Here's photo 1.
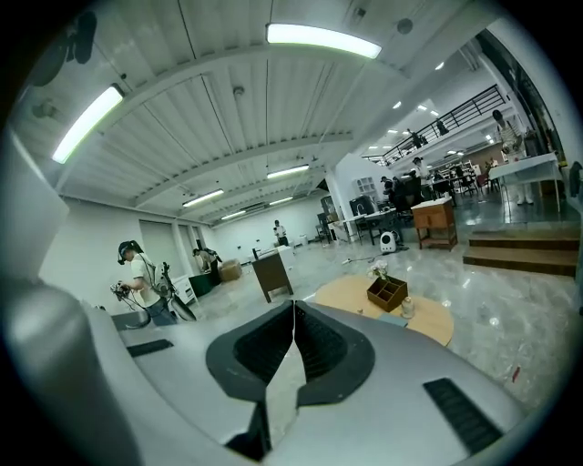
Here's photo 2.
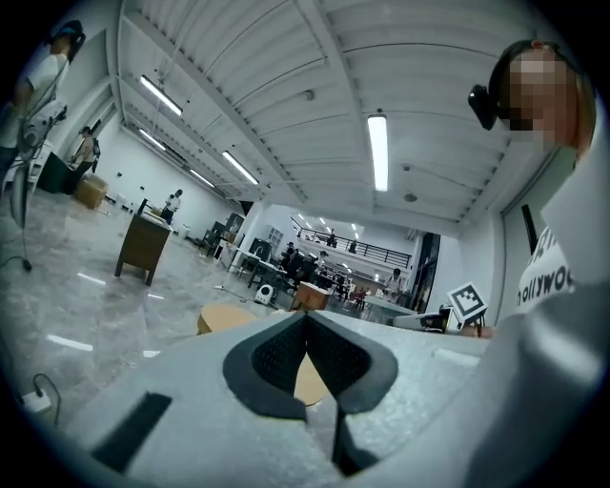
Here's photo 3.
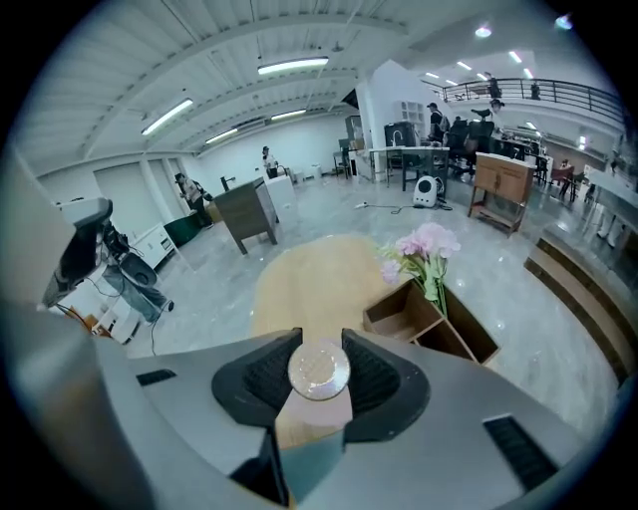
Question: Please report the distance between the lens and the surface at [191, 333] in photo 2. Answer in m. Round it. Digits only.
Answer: 1.0

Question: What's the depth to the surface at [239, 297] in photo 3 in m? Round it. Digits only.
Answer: 1.2

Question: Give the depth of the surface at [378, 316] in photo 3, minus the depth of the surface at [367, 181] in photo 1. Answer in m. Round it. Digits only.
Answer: -4.5

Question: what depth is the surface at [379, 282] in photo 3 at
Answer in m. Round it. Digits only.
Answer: 0.4

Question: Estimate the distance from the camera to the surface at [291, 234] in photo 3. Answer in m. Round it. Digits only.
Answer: 1.9

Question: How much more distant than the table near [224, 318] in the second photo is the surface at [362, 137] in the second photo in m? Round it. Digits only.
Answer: 0.7

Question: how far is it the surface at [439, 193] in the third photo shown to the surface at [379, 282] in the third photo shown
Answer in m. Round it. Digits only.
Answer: 2.1

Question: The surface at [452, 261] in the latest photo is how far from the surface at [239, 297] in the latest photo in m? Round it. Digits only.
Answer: 1.8

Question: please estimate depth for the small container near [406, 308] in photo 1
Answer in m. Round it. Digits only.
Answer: 0.5

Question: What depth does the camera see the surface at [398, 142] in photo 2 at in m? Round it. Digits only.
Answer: 1.5

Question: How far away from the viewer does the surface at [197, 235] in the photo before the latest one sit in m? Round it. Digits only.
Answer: 4.7

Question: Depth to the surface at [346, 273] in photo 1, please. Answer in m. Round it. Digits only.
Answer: 2.3

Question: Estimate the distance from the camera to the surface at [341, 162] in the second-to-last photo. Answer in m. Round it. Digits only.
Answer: 2.3

